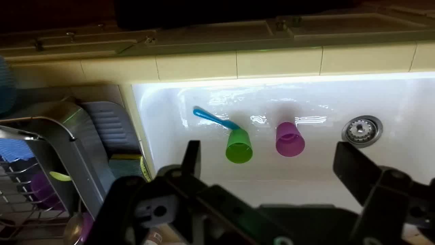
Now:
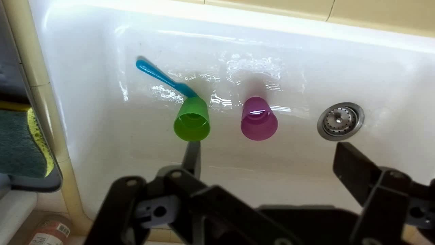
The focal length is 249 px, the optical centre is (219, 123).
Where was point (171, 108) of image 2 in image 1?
[222, 138]
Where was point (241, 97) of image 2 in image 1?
[274, 123]
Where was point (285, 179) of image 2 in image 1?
[324, 185]
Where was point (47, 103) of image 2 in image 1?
[144, 150]
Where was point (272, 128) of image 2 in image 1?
[301, 145]
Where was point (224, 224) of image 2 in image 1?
on the gripper
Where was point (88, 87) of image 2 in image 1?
[164, 134]
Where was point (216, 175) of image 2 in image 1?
[264, 187]
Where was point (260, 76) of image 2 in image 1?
[286, 106]
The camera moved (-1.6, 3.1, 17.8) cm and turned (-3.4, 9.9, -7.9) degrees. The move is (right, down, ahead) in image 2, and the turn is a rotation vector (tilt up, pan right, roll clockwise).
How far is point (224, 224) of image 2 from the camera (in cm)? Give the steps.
Match in image 1: it moves with the camera, so can't triangulate
Estimated depth: about 8.0 cm
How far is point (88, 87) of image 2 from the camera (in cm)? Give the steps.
Match in image 1: (164, 134)
Lens distortion: small
Corrected for the turn = (164, 134) rotated by (3.4, -9.9, 7.9) degrees = (117, 108)
Disparity in x = 117 - 88 = 29 px
Pixels from centre = 117 - 219 = -102 px
Depth = (focal length * move right - pixels from centre * move ahead) / disparity = (249 * (-1.6) - (-102) * 17.8) / 29 = (-398.4 - (-1815.6)) / 29 = 1417.2 / 29 = 48.9 cm
